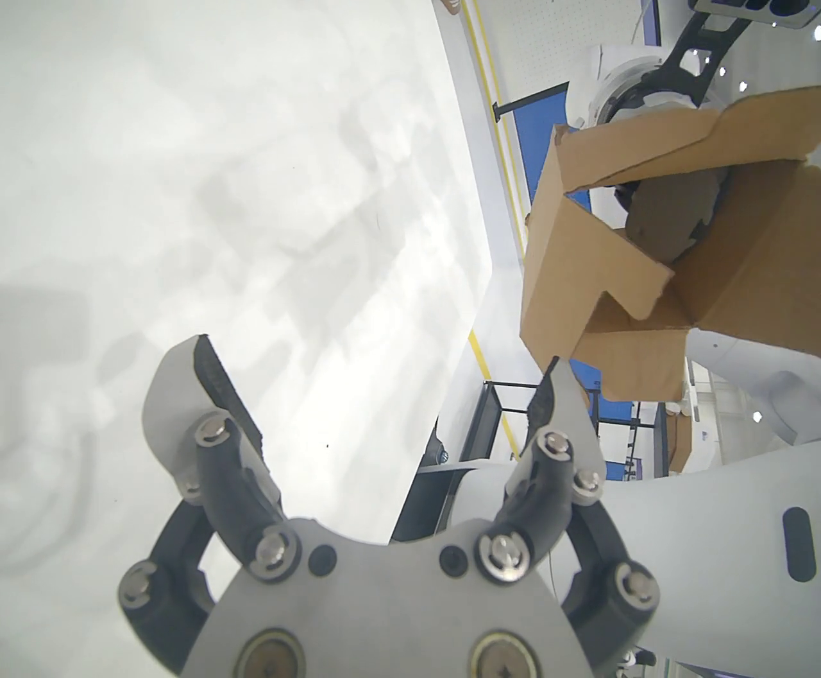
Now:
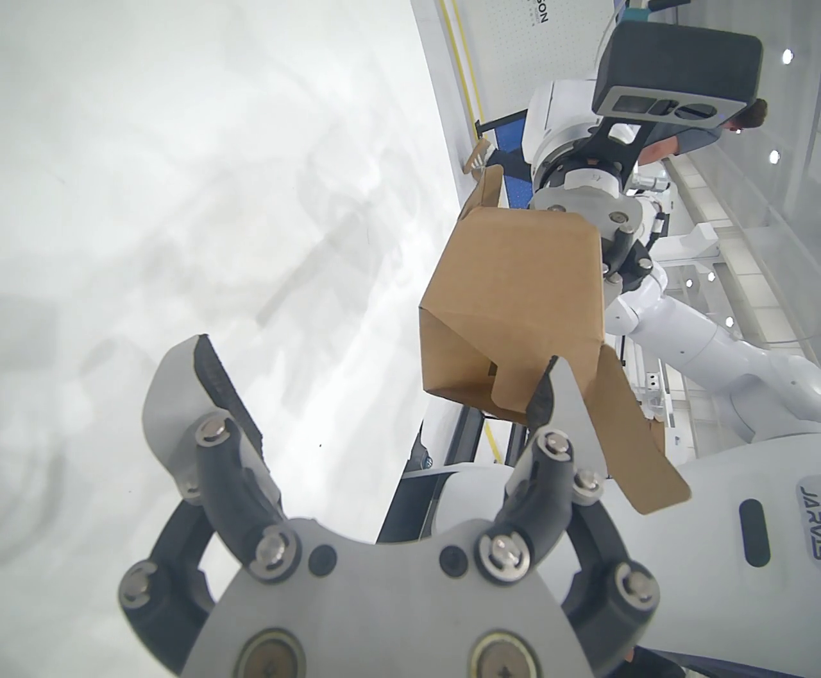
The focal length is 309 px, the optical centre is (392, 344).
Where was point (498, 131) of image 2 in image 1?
[516, 113]
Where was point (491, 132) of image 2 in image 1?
[510, 114]
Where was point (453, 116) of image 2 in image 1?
[470, 98]
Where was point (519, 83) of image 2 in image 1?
[540, 64]
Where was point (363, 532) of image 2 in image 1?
[377, 530]
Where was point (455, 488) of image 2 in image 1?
[471, 484]
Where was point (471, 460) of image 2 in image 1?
[487, 455]
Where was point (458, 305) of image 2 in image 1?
moved
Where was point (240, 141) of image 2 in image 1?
[251, 114]
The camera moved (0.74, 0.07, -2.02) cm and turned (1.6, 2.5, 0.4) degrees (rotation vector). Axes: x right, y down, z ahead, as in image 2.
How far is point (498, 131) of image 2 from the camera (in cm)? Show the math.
Same point in image 1: (516, 113)
Lens distortion: too large to triangulate
Depth by eye ≈ 254.4 cm
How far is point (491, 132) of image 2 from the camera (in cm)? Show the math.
Same point in image 1: (510, 114)
Lens distortion: too large to triangulate
Depth by eye ≈ 257.5 cm
